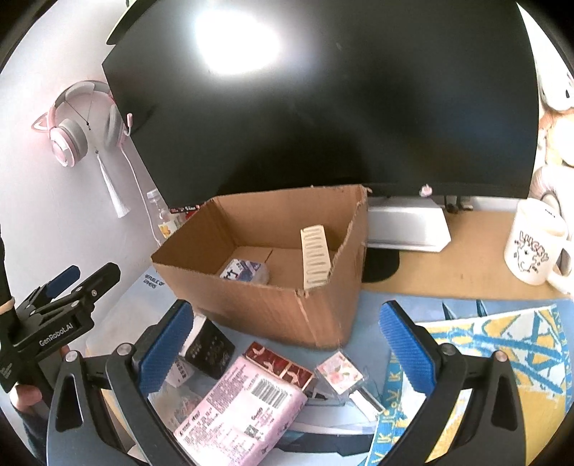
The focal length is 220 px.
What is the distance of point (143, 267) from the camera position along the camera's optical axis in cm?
44.7

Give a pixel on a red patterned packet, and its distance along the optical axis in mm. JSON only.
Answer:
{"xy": [278, 364], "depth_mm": 179}

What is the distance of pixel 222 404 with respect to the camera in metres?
0.14

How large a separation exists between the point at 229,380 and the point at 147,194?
1.293 feet

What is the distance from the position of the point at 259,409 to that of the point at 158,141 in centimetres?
38.0

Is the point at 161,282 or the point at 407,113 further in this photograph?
the point at 161,282

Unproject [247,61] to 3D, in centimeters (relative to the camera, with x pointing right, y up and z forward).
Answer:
(-4.1, 19.3, 18.1)

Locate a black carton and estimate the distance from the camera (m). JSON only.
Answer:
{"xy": [212, 350], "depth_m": 0.189}

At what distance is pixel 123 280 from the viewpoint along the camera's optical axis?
0.40 meters

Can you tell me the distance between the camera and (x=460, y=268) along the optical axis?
0.22m

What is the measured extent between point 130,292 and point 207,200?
26.6 cm

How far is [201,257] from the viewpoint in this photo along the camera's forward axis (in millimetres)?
318

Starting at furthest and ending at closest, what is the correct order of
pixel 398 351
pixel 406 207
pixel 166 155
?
pixel 166 155
pixel 406 207
pixel 398 351

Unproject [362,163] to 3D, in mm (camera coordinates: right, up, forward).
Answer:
(87, 85, 229)

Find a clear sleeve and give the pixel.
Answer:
(341, 371)

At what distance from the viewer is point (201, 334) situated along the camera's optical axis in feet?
0.59

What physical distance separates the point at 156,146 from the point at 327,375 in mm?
393

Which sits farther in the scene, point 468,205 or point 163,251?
point 468,205

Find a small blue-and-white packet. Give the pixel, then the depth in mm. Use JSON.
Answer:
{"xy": [244, 271], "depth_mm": 280}

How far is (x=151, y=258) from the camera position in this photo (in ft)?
0.78

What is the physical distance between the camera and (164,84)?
0.22m

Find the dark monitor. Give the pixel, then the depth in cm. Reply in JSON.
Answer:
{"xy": [323, 118], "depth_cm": 20.9}

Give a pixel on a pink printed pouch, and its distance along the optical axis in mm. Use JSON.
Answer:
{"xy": [240, 412], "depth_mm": 127}
